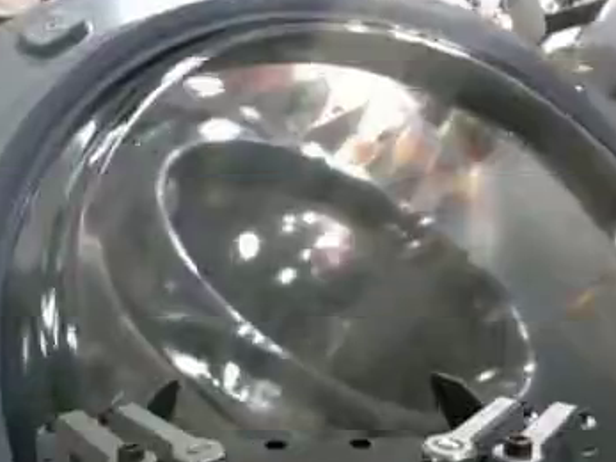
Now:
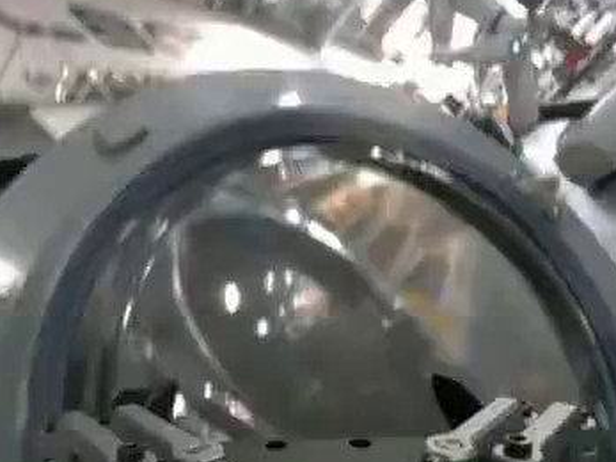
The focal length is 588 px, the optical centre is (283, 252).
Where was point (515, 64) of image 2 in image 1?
out of view
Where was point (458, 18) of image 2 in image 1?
out of view
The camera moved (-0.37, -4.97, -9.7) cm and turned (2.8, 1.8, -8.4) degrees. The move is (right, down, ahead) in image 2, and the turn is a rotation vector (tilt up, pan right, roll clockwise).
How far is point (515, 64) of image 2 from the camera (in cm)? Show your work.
Match in image 1: out of view, so can't triangulate
Estimated depth ≈ 260.6 cm
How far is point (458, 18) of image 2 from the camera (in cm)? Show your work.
Match in image 1: out of view, so can't triangulate
Estimated depth ≈ 273.9 cm
